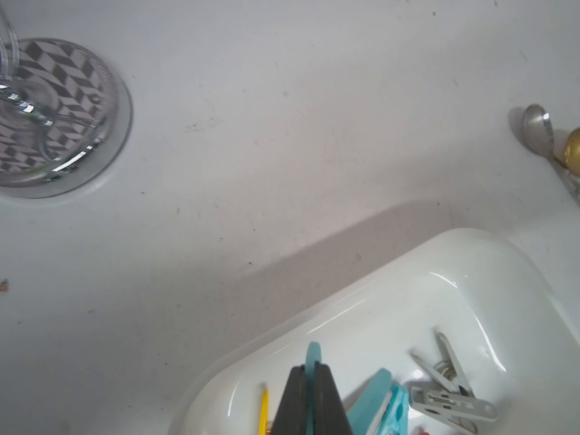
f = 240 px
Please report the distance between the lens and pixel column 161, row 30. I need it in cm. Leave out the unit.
28.6
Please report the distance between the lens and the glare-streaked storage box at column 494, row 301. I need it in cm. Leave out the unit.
21.2
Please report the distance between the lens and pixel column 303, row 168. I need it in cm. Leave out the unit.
24.4
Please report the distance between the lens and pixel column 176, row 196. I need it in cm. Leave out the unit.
22.9
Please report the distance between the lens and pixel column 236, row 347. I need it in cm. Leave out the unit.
19.2
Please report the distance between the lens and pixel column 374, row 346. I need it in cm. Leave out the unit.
19.8
